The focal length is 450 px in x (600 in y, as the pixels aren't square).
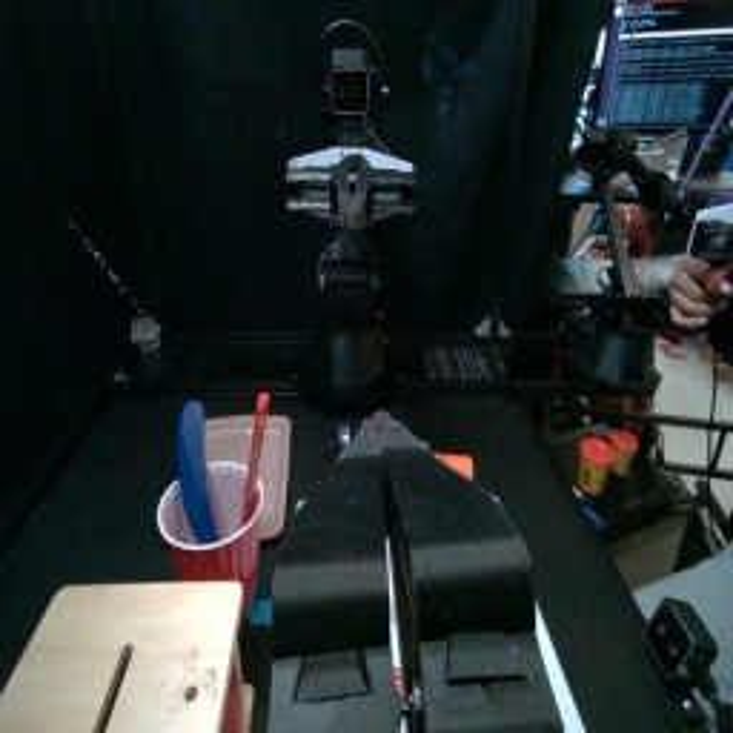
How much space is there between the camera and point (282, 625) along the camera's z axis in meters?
0.070

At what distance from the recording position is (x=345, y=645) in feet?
0.231

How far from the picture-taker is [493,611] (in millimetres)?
71

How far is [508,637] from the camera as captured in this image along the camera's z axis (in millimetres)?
71
